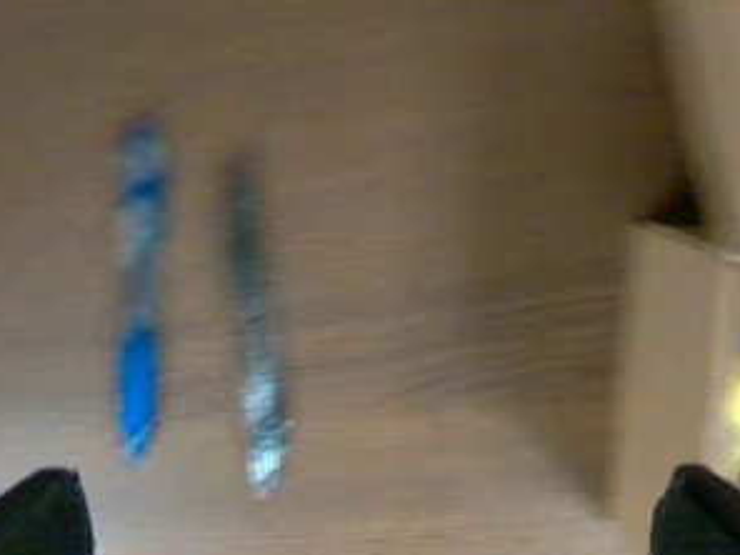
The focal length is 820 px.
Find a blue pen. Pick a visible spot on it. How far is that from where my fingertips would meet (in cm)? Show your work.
Where the fingertips would meet: at (381, 512), depth ≈ 9.5 cm
Blue pen: at (143, 158), depth ≈ 33.9 cm
Forward = object depth − fingertip depth = 33.9 − 9.5 = 24.4 cm
Right of the fingertips ≈ -10.2 cm
Down from the fingertips ≈ -6.1 cm
Total distance = √(forward² + right² + down²) = √(24.4² + (-10.2)² + (-6.1)²) = 27.1 cm
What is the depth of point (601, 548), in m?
0.35
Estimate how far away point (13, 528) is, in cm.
7.7
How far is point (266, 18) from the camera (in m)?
0.33
